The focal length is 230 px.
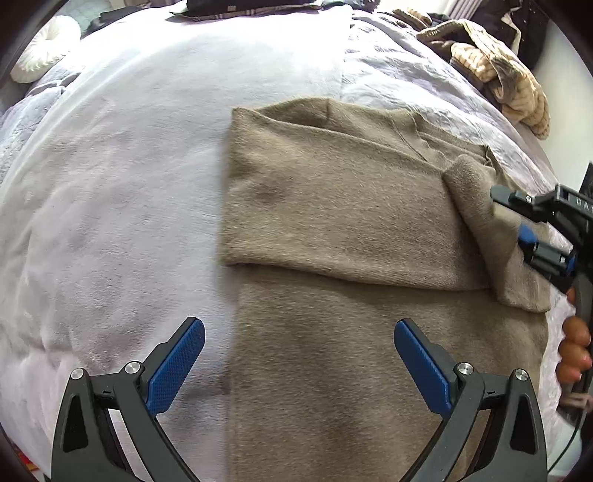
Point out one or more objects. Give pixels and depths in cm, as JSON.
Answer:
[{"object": "bed", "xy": [111, 185], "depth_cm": 13.4}, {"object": "brown sweater", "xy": [333, 207], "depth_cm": 15.6}]

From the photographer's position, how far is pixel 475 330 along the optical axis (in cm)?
14.7

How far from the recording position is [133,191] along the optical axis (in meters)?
0.137

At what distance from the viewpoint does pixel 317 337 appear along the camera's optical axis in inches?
5.03

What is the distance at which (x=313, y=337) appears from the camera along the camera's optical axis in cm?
12.7

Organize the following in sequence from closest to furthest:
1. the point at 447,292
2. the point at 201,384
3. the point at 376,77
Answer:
1. the point at 201,384
2. the point at 447,292
3. the point at 376,77

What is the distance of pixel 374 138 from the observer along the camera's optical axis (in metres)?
0.185

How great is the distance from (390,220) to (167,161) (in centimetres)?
17.9

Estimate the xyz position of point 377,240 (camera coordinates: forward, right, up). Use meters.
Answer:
(0.153, 0.055, 0.007)

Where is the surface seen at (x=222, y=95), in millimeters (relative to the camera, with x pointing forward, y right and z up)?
(177, -74, 153)

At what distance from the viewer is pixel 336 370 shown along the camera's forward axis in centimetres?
12.4

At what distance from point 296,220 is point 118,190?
0.144 m

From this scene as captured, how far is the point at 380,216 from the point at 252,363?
0.430 feet

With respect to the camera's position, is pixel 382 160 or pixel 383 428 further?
pixel 382 160

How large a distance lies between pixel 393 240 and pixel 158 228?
0.166 meters

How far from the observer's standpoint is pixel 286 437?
0.106 meters

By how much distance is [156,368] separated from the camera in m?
0.064

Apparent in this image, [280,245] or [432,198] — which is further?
[432,198]
